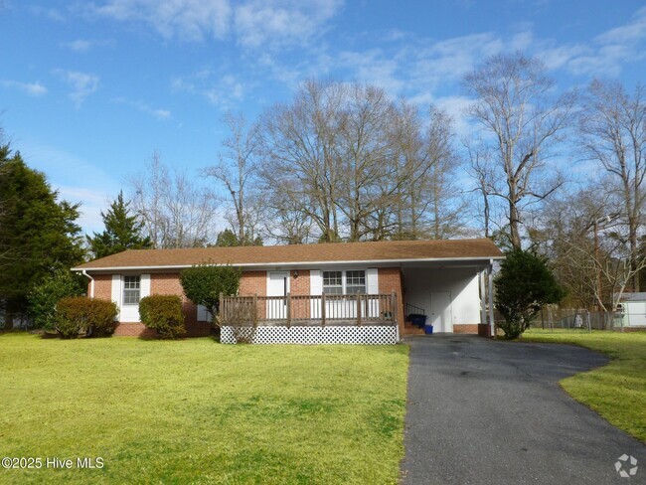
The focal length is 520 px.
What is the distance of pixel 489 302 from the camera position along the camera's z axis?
19.9 m

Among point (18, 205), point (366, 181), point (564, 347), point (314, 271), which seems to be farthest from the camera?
point (366, 181)

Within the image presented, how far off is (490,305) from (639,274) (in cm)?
3722

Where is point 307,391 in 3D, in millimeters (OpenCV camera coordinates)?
(-263, 2540, 8922)

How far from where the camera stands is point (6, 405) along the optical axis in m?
7.78

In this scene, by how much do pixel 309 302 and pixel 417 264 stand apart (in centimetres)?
479

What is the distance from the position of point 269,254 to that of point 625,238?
2961 centimetres

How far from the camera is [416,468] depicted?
5.13m

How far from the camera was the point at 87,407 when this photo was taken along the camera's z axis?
7629 millimetres

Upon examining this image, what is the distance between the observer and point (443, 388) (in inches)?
367

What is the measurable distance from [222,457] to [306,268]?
1529 cm

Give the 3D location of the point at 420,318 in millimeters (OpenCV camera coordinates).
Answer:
(4326, 3360, 23062)

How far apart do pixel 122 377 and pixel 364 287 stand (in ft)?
36.9

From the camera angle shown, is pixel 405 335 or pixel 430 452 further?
pixel 405 335

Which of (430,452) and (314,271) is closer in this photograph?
(430,452)

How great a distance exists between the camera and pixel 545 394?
8789mm

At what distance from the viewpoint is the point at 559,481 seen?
15.5ft

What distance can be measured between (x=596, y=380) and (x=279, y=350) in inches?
331

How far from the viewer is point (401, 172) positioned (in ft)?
112

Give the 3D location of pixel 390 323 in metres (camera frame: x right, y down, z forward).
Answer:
(2.19, 2.64, 17.02)

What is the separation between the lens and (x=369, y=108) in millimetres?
34156

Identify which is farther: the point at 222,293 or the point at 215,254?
the point at 215,254

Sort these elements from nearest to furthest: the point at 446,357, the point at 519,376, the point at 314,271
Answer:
the point at 519,376, the point at 446,357, the point at 314,271
